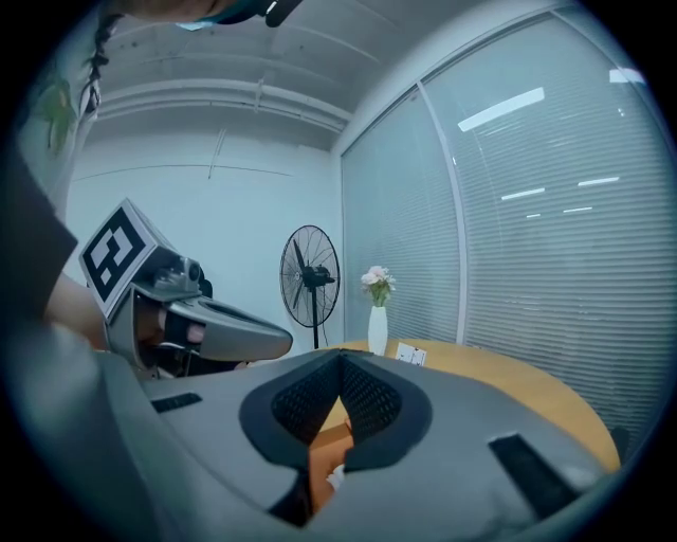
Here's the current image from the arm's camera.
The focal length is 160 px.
I want to know how far the surface at <406, 306> is from the camera. Use a full sentence. Answer: The scene depth at the surface at <406, 306> is 0.96 m.
Are the camera and the surface at <310, 139> less than 3 m apart? Answer yes or no. Answer: Yes.
The surface at <354, 315>: less than 1 m from camera? Answer yes or no. Answer: No.
What's the 3D distance the surface at <310, 139> to the surface at <281, 256>? Use a full sentence. Answer: The surface at <310, 139> and the surface at <281, 256> sit about 1.65 m from each other.
Distance of the surface at <286, 287> from camera < 3.8 m? Answer yes or no. Answer: Yes.
Which one is less deep in the scene, the surface at <328, 159> or the surface at <281, 256>? Use a full sentence. Answer: Between the surface at <328, 159> and the surface at <281, 256>, the lens is nearest to the surface at <281, 256>.
